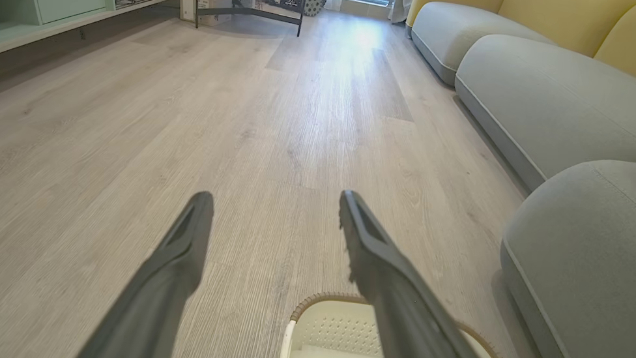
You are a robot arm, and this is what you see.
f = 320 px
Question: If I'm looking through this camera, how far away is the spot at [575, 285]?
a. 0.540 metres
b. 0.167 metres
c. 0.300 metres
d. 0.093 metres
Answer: a. 0.540 metres

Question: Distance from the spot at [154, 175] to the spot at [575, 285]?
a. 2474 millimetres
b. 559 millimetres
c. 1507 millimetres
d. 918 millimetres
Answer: d. 918 millimetres

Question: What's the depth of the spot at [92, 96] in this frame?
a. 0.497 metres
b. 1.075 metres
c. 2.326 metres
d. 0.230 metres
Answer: b. 1.075 metres

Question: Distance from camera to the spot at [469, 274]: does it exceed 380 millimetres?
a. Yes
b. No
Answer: a. Yes

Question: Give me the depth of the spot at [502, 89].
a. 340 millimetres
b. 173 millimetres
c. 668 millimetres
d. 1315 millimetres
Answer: d. 1315 millimetres

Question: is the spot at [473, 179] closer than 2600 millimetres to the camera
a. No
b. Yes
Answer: b. Yes

